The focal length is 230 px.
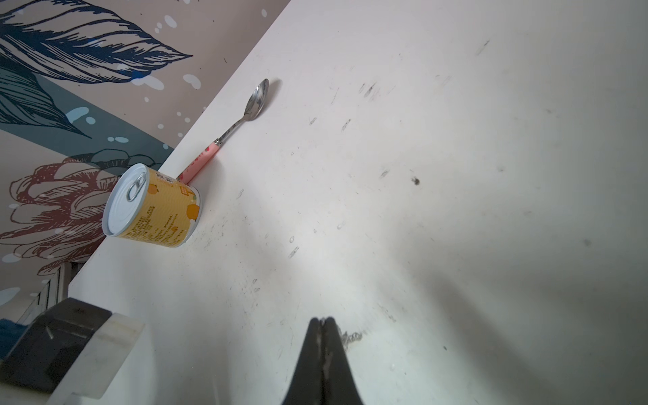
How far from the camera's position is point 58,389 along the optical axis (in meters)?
0.112

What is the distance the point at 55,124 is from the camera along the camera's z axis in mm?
315

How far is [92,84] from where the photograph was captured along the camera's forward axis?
1.034ft

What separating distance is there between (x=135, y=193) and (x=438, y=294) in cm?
28.4

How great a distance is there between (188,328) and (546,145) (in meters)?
0.313

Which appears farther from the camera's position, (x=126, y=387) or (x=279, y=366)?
(x=126, y=387)

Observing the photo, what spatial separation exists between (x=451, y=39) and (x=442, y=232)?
0.155m

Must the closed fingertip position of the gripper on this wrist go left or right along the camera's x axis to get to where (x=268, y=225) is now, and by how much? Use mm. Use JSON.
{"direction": "left", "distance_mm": 52}

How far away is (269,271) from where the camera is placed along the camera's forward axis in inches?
7.78

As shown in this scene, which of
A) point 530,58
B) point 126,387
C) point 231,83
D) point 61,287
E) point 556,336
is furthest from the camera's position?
point 61,287

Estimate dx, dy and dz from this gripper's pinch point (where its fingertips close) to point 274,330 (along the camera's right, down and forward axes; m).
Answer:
(-0.038, 0.044, 0.082)

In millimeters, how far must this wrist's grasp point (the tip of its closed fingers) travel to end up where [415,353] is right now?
73

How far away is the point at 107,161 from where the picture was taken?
370 millimetres

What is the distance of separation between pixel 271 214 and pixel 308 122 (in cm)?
9.6

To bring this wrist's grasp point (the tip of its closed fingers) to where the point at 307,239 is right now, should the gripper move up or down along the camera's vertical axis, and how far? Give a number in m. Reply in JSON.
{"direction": "up", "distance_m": 0.020}

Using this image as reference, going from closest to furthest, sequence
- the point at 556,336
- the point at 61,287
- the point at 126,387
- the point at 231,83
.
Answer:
the point at 556,336 < the point at 126,387 < the point at 231,83 < the point at 61,287

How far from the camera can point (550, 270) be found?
0.385 ft

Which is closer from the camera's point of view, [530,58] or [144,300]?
[530,58]

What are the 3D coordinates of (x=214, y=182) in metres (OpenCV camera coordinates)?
(-0.132, -0.020, 0.278)

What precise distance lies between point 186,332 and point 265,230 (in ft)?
0.397

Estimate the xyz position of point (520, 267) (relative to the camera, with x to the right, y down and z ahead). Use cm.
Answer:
(10.8, 3.4, 12.3)

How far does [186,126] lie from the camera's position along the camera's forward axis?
1.348ft

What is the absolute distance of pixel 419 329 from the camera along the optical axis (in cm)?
13.5

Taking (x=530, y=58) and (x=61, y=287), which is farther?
(x=61, y=287)

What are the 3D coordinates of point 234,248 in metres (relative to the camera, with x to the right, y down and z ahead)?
(-0.088, 0.045, 0.227)

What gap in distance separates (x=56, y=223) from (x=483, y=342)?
58.3 cm

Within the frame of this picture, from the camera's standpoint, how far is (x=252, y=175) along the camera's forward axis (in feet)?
0.821
